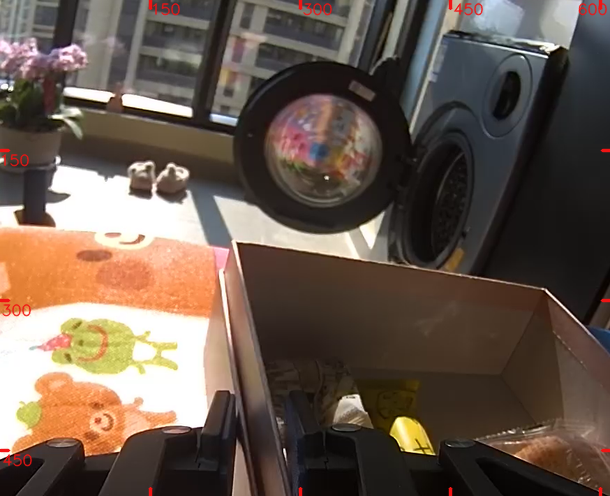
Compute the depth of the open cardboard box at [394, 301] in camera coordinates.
Approximately 0.27 m.
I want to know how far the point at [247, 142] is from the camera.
Approximately 1.45 m.
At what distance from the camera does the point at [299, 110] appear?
Approximately 1.45 m.
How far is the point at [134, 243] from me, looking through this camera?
Approximately 0.35 m.
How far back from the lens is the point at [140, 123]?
Approximately 2.12 m.
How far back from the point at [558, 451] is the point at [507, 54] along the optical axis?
Approximately 0.81 m.
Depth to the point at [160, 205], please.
Approximately 1.81 m.
